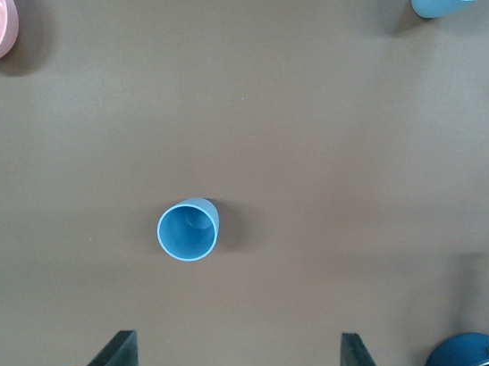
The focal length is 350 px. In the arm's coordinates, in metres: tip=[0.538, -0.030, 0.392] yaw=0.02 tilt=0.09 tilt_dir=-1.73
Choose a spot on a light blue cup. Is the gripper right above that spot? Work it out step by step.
Light blue cup: at (188, 228)
Where the gripper would land: (259, 201)
Offset right in the picture ≈ -0.115 m
Offset up in the picture ≈ -0.041 m
Picture right, in the arm's axes = (cos(yaw), sin(yaw)) = (cos(0.02), sin(0.02)) = (1.000, 0.020)
Picture up, in the arm's axes = (-sin(yaw), cos(yaw)) = (-0.020, 1.000)
Move = offset right · picture right + offset up · picture up = -0.115 · (1.000, 0.020) + (-0.041) · (-0.020, 1.000) = (-0.114, -0.043) m
Goal = tip + move = (0.538, -0.030) + (-0.114, -0.043) = (0.424, -0.073) m
Distance to move = √((-0.114)² + (-0.043)²) = 0.122 m
Lined up (within 0.02 m)? 0.122 ≥ 0.02, so no
